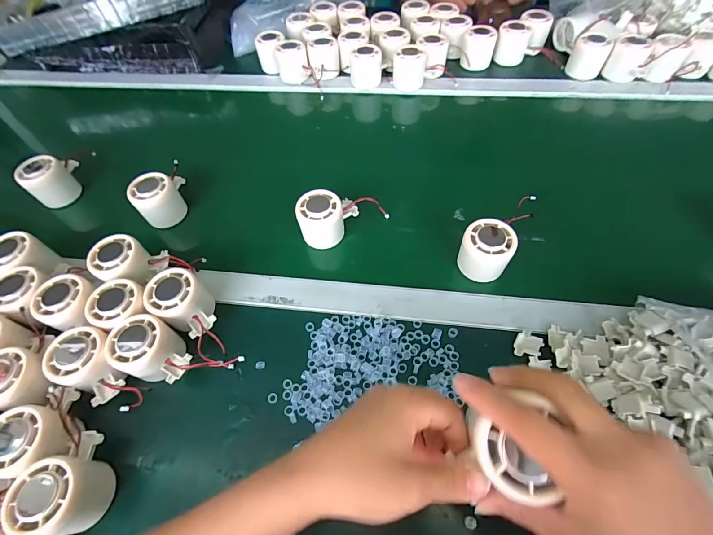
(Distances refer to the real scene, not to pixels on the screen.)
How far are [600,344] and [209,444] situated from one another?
0.398m

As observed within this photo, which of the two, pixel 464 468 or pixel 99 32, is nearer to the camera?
pixel 464 468

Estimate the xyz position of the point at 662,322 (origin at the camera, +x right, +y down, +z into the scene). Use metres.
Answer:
(0.297, 0.053, 0.343)

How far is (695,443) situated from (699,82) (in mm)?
631

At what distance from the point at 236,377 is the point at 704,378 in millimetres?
429

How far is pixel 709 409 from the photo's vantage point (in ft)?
0.933

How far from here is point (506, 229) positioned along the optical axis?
39.4 centimetres

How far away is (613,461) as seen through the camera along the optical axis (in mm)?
168

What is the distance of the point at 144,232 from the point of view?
0.577 metres

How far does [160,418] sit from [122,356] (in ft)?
0.236

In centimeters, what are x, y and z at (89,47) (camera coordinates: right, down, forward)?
(-52.7, -43.3, 69.5)

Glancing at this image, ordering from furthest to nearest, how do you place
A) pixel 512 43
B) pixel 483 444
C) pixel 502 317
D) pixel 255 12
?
pixel 255 12 > pixel 512 43 > pixel 502 317 > pixel 483 444

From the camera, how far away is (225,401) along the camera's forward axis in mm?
357

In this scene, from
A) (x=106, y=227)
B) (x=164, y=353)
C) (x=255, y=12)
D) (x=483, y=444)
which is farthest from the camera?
(x=255, y=12)

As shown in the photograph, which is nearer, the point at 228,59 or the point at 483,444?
the point at 483,444

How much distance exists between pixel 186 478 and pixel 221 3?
34.94 inches

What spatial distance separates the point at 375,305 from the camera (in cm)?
40.5

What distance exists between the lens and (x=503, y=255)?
0.382 meters

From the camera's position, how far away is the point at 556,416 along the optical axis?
189mm

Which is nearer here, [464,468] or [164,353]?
[464,468]

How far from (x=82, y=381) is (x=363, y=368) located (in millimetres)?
266

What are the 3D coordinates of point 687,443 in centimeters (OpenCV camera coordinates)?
(27.2, 14.5, 29.0)

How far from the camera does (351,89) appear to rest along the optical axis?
0.643 meters
